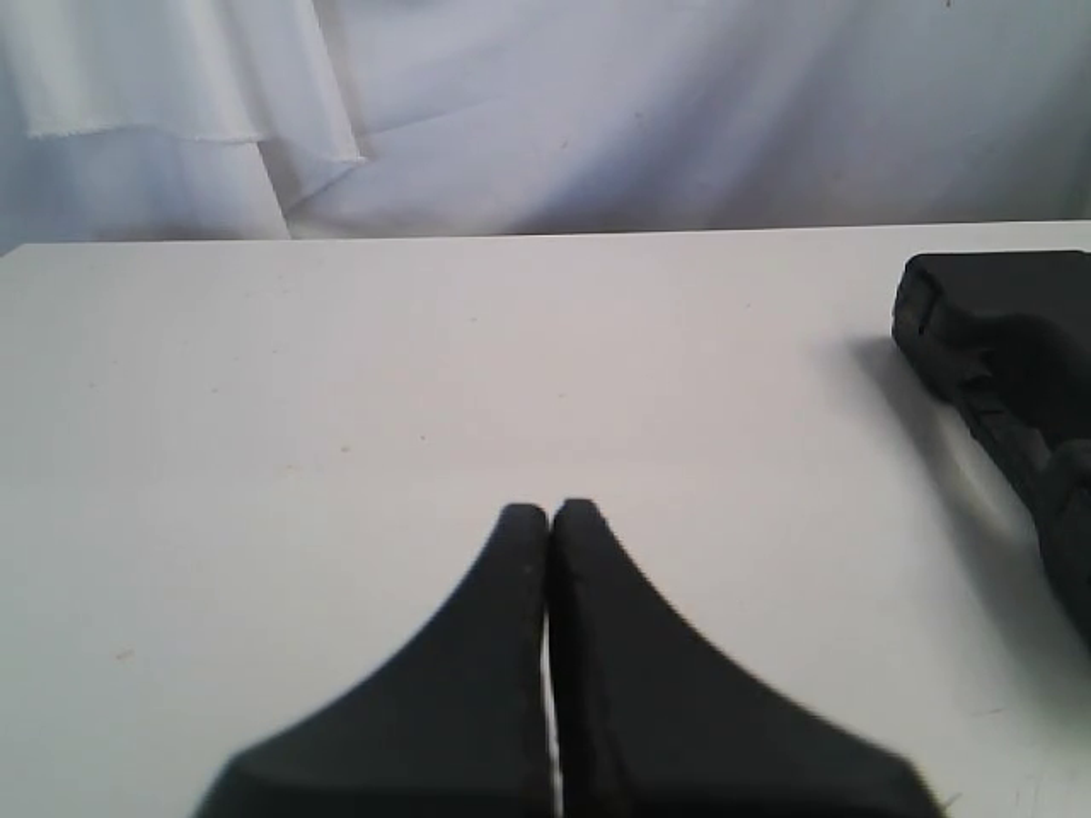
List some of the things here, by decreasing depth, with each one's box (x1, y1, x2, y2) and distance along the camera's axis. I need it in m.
1. white curtain: [292, 0, 1091, 237]; 0.802 m
2. white curtain: [0, 0, 363, 239]; 0.774 m
3. black plastic object: [893, 251, 1091, 646]; 0.428 m

